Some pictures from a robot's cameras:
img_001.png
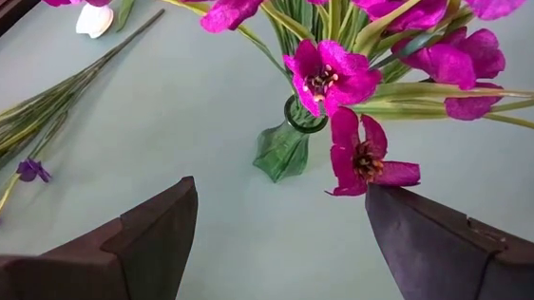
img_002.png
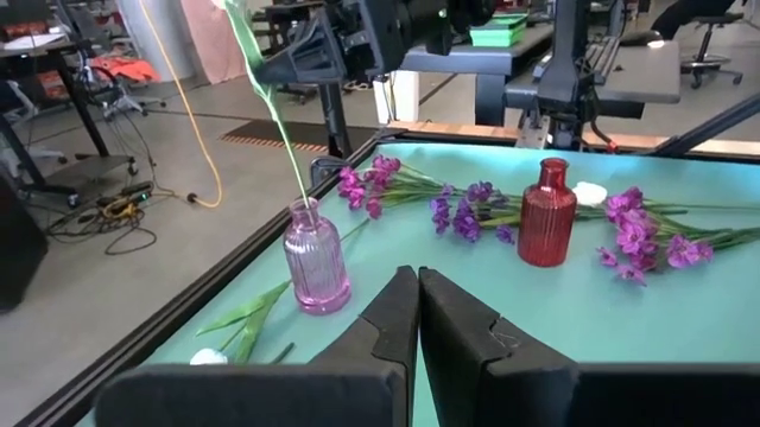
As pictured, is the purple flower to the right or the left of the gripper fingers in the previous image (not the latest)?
Left.
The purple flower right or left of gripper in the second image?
Right.
